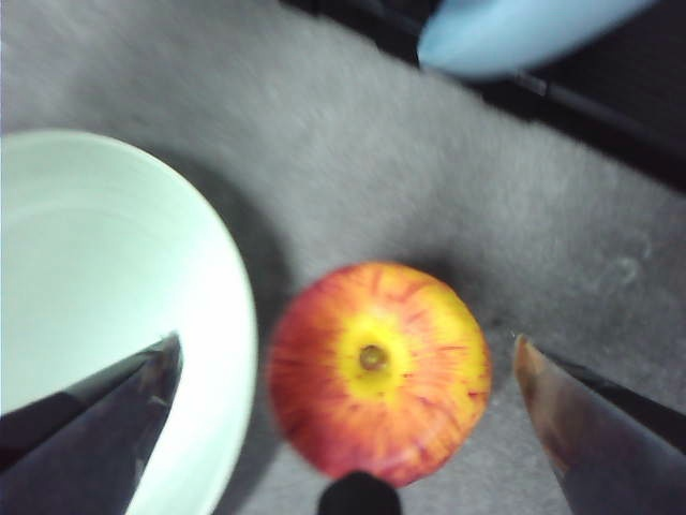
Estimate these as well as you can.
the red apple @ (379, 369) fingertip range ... 0.5 inches
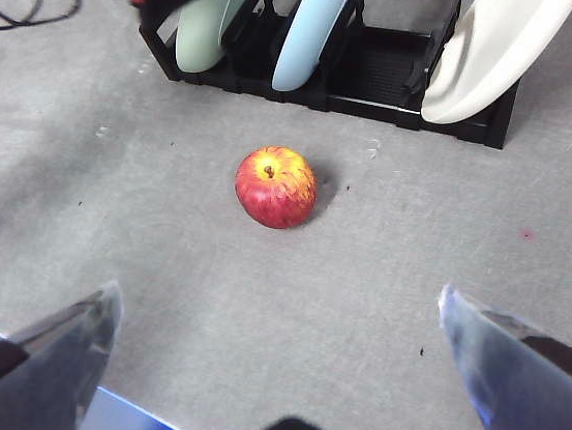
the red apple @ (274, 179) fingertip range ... 10.8 inches
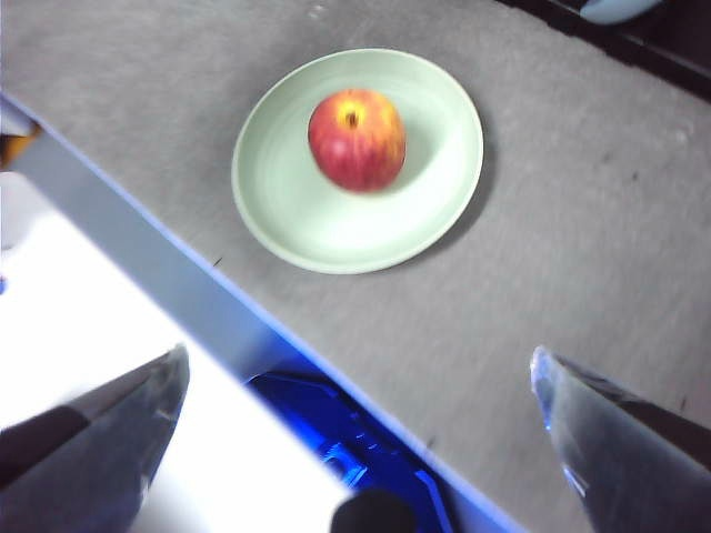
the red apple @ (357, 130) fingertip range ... 9.5 inches
